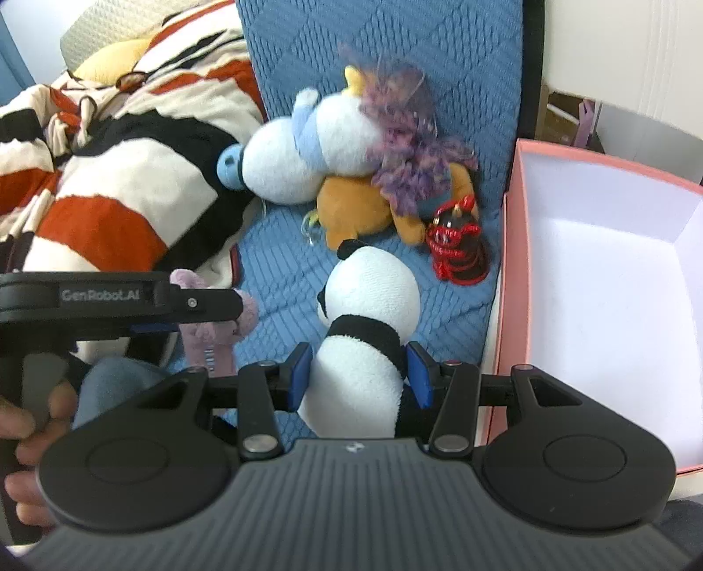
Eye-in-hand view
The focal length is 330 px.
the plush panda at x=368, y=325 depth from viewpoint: 0.128 m
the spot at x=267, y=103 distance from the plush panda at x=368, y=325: 0.396 m
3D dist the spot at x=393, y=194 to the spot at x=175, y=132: 0.320 m
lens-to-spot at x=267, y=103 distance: 0.392 m
